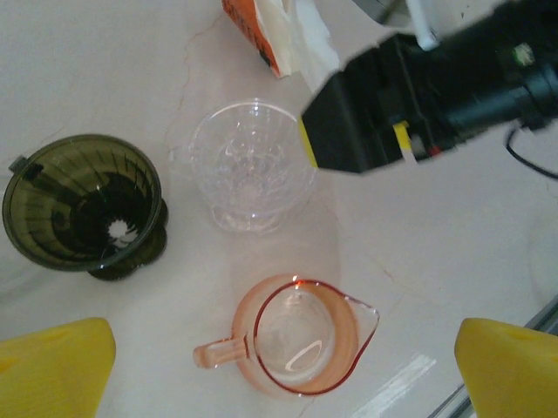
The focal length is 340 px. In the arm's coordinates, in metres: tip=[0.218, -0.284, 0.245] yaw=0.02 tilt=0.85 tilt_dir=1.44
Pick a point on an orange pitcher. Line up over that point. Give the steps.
Orange pitcher: at (301, 335)
Spot straight below the gripper: (244, 345)
Error right in the picture ≈ 0.051 m
Error up in the picture ≈ 0.008 m
Picture right, in the arm's axes = (cos(yaw), sin(yaw)) = (cos(0.02), sin(0.02)) = (1.000, 0.020)
Picture up, in the arm's axes = (-sin(yaw), cos(yaw)) = (-0.020, 1.000)
Move = error right × picture right + error up × picture up = 0.051 × (1.000, 0.020) + 0.008 × (-0.020, 1.000) = (0.051, 0.009) m
New position = tip + move = (0.218, -0.284) + (0.051, 0.009) = (0.269, -0.275) m
Length of the move = √(0.051² + 0.009²) = 0.052 m
Lined up already (within 0.02 m)? 0.052 ≥ 0.02, so no
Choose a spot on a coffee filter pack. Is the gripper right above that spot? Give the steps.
Coffee filter pack: at (279, 35)
Spot straight below the gripper: (244, 345)
Error right in the picture ≈ 0.025 m
Error up in the picture ≈ 0.300 m
Picture right, in the arm's axes = (cos(yaw), sin(yaw)) = (cos(0.02), sin(0.02)) = (1.000, 0.020)
Picture up, in the arm's axes = (-sin(yaw), cos(yaw)) = (-0.020, 1.000)
Move = error right × picture right + error up × picture up = 0.025 × (1.000, 0.020) + 0.300 × (-0.020, 1.000) = (0.019, 0.300) m
New position = tip + move = (0.218, -0.284) + (0.019, 0.300) = (0.237, 0.016) m
Length of the move = √(0.019² + 0.300²) = 0.301 m
Lined up (within 0.02 m)? 0.301 ≥ 0.02, so no
